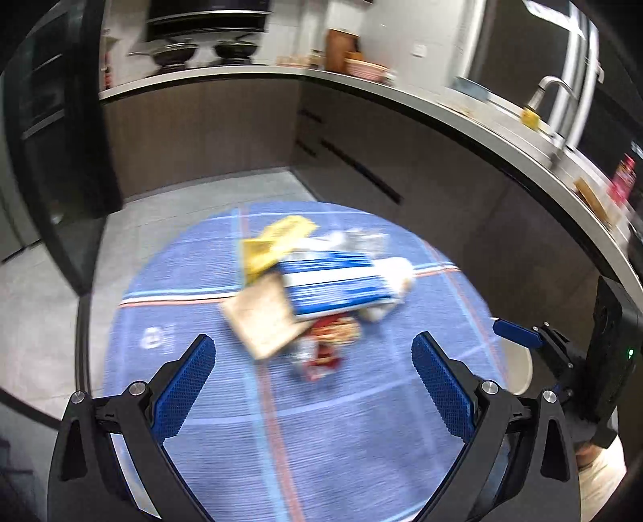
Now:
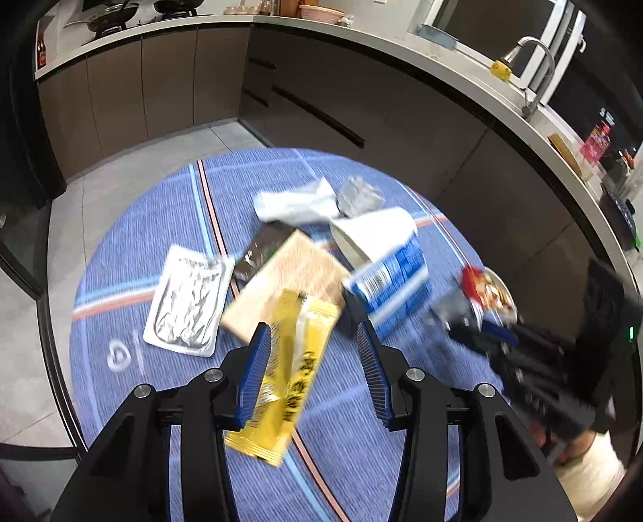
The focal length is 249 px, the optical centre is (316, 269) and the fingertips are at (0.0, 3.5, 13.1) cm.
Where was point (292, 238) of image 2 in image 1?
[298, 275]
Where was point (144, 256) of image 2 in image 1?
[188, 273]
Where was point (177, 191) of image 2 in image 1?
[224, 228]
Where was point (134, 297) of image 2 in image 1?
[175, 300]
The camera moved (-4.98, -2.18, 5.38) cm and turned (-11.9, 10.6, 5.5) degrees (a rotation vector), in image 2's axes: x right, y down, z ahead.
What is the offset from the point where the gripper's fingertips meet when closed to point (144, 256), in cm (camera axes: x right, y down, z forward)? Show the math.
In image 1: (188, 273)
Lens distortion: too large to triangulate
Depth: about 21.4 cm
Right of the camera: about -18.0 cm
Down from the camera: about -1.3 cm
From the fingertips = (right, down, depth) - fingertips = (-18.0, -1.3, 21.4) - (0.0, 3.5, 13.1) = (-18.0, -4.8, 8.3) cm
Between the fingers? no
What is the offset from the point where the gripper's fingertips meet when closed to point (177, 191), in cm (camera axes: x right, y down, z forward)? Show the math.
In image 1: (224, 228)
Lens distortion: too large to triangulate
Depth: about 26.8 cm
Right of the camera: about -17.6 cm
Down from the camera: about -9.8 cm
From the fingertips = (right, down, depth) - fingertips = (-17.6, -9.8, 26.8) - (0.0, 3.5, 13.1) = (-17.6, -13.3, 13.7) cm
Between the fingers? no
